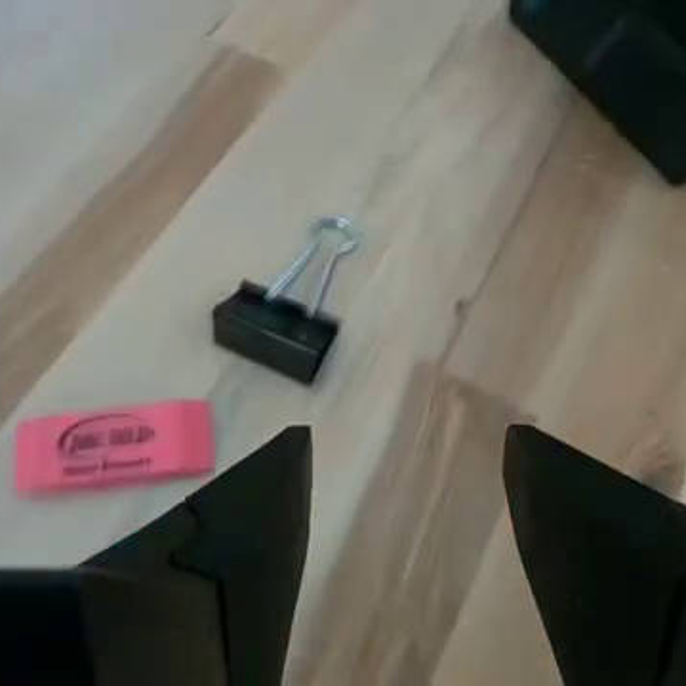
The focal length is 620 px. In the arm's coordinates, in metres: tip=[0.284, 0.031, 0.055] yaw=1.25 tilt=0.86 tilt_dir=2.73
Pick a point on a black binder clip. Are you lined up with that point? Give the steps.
Black binder clip: at (281, 328)
Where the gripper would land if it went straight down: (370, 532)
Error right in the picture ≈ -0.027 m
Error up in the picture ≈ 0.053 m
Picture right, in the arm's axes = (cos(yaw), sin(yaw)) = (cos(1.25), sin(1.25)) = (0.315, 0.949)
Picture up, in the arm's axes = (-sin(yaw), cos(yaw)) = (-0.949, 0.315)
Move = error right × picture right + error up × picture up = -0.027 × (0.315, 0.949) + 0.053 × (-0.949, 0.315) = (-0.059, -0.009) m
Target = tip + move = (0.284, 0.031) + (-0.059, -0.009) = (0.225, 0.022) m
Length of the move = √((-0.059)² + (-0.009)²) = 0.060 m
Lined up (within 0.02 m)? 0.060 ≥ 0.02, so no
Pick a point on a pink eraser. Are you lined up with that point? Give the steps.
Pink eraser: at (115, 444)
Where the gripper would land if it went straight down: (370, 532)
Error right in the picture ≈ -0.069 m
Error up in the picture ≈ 0.019 m
Picture right, in the arm's axes = (cos(yaw), sin(yaw)) = (cos(1.25), sin(1.25)) = (0.315, 0.949)
Picture up, in the arm's axes = (-sin(yaw), cos(yaw)) = (-0.949, 0.315)
Move = error right × picture right + error up × picture up = -0.069 × (0.315, 0.949) + 0.019 × (-0.949, 0.315) = (-0.040, -0.059) m
Target = tip + move = (0.284, 0.031) + (-0.040, -0.059) = (0.244, -0.028) m
Length of the move = √((-0.040)² + (-0.059)²) = 0.071 m
Lined up (within 0.02 m)? 0.071 ≥ 0.02, so no
